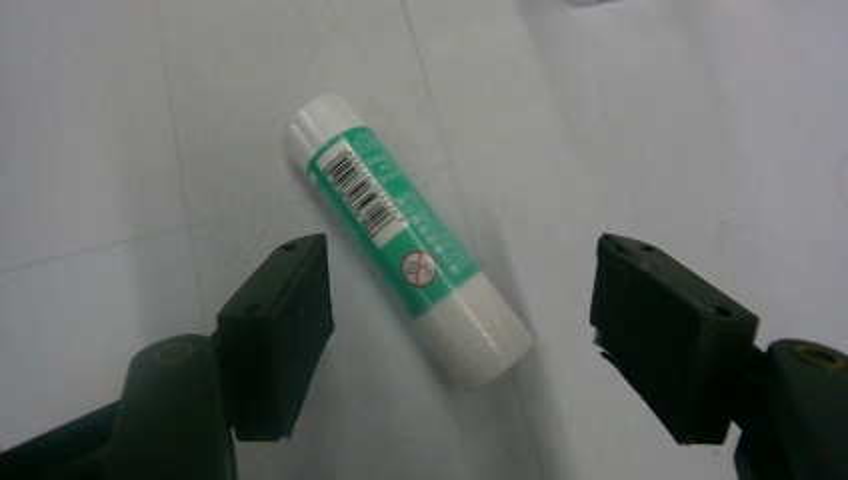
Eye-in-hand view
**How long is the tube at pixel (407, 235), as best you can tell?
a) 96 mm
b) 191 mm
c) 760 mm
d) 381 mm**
a

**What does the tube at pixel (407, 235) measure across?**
22 mm

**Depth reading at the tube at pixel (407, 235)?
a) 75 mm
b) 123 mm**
b

